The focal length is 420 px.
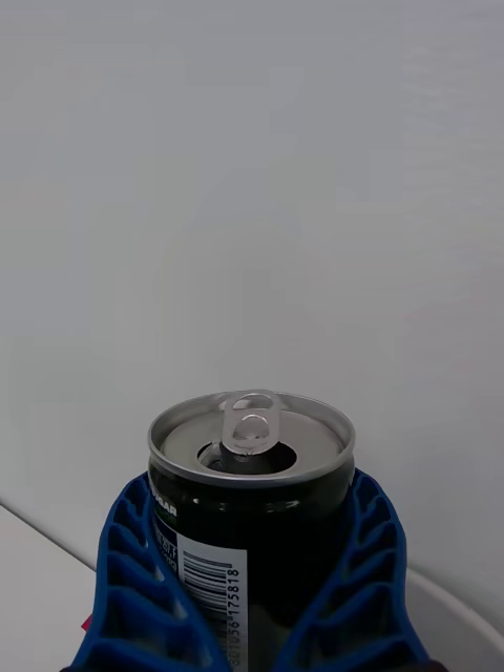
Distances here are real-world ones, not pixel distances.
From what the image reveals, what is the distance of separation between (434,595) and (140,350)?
21.7 centimetres

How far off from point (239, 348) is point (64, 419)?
0.228 metres

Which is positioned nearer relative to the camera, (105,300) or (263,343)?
(263,343)

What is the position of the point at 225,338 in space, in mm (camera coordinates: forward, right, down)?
(231, -12, 0)

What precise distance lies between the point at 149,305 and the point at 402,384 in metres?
0.151

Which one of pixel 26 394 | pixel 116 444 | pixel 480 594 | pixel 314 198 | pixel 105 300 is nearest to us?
pixel 314 198

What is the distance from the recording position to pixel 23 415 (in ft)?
1.376

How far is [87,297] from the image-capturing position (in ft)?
0.927

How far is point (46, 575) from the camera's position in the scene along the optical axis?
48.6cm

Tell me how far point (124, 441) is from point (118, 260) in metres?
0.156

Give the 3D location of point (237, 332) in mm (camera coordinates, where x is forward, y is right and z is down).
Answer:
(224, -5, -4)

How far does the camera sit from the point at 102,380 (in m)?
0.313

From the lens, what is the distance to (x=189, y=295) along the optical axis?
0.232 metres

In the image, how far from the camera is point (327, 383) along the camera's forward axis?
8.20 inches

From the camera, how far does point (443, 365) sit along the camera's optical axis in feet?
0.575

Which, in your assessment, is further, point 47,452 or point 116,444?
point 47,452

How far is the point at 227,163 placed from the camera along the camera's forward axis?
191 millimetres

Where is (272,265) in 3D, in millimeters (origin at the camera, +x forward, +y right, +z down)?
(198, 12, -35)

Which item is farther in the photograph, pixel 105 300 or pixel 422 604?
pixel 105 300

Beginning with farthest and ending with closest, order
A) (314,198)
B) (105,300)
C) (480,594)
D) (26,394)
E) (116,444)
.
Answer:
(26,394), (116,444), (105,300), (480,594), (314,198)

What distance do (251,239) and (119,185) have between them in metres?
0.088

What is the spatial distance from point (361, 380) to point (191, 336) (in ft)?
0.331

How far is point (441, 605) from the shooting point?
0.203 m
